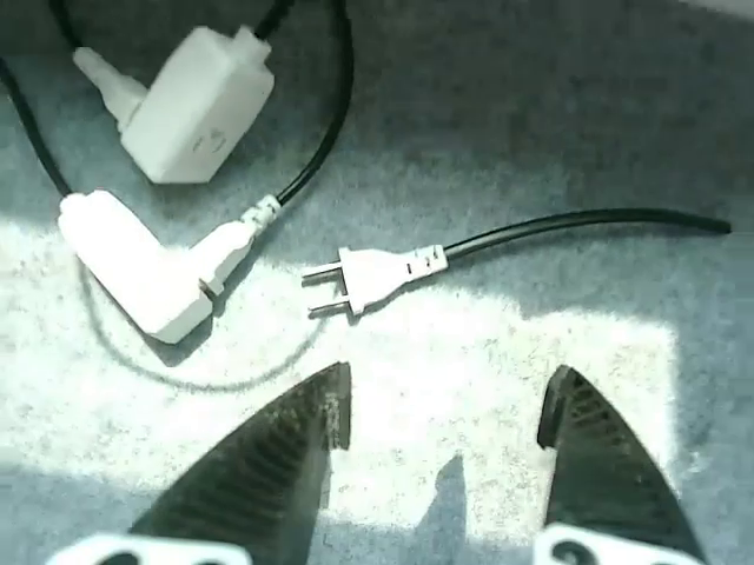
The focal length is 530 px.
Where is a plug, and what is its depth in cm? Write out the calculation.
Pixel: (375, 273)
Endpoints: (374, 250), (376, 303)
Size in pixels = √((376 - 374)² + (303 - 250)²) = 53 px
Physical size ≈ 2.1 cm
Distance = focal length · physical size / size in pixels = 530 · 2.1 / 53 = 21.0 cm
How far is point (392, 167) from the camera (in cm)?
21.3
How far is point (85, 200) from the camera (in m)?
0.171
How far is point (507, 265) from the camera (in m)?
0.214
